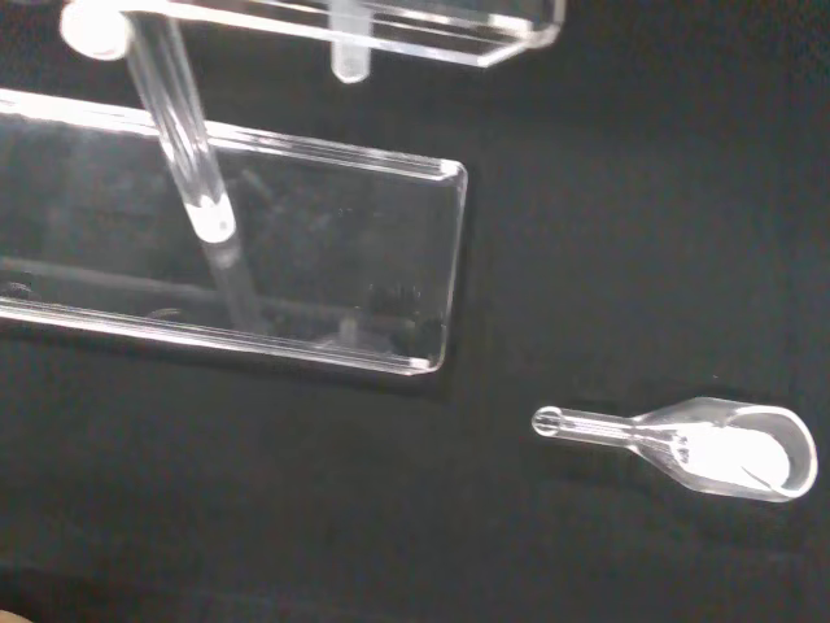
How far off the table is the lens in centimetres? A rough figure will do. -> 30
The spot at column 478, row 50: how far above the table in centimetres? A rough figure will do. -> 18
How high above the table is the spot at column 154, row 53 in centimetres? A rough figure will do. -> 12
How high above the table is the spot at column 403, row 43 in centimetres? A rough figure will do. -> 18
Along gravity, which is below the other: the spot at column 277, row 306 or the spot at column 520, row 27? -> spot at column 277, row 306
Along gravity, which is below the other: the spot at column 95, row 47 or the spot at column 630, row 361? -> spot at column 630, row 361
